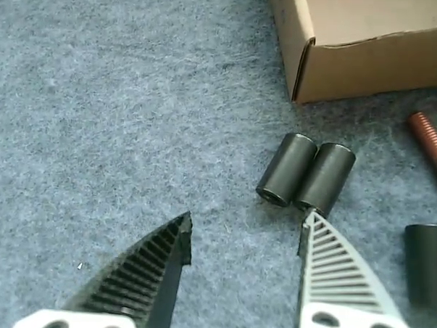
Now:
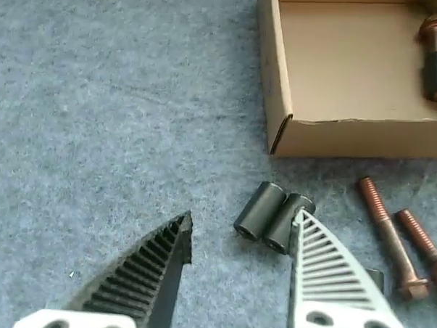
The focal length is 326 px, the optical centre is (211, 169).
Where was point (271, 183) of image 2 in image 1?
[297, 135]
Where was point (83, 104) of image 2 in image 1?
[71, 74]
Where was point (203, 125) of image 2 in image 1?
[208, 79]
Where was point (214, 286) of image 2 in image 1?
[242, 264]
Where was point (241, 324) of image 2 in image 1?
[278, 305]
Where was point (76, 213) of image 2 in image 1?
[77, 198]
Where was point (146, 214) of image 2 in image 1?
[153, 189]
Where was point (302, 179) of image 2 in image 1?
[335, 126]
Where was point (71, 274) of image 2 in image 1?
[79, 266]
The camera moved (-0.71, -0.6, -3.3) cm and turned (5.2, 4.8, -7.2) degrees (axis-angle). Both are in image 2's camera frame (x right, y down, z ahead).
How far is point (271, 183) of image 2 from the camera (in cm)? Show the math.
In image 1: (297, 135)
Lens distortion: small
Without the rotation = (297, 135) rotated by (-5.2, -4.8, 7.2) degrees = (270, 174)
Shift in y = 174 - 183 = -9 px, too small to triangulate
Depth ≈ 19.9 cm
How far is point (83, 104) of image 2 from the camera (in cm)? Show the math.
In image 1: (71, 74)
Lens distortion: small
Without the rotation = (71, 74) rotated by (-5.2, -4.8, 7.2) degrees = (53, 84)
Shift in x = 53 - 83 = -30 px
Pixels from centre = 53 - 211 = -158 px
Depth = (focal length × move right - pixels from centre × move ahead) / shift = (326 × (-0.71) - (-158) × (-3.3)) / (-30) = (-231.46 - 521.4) / (-30) = -752.86 / (-30) = 25.1 cm
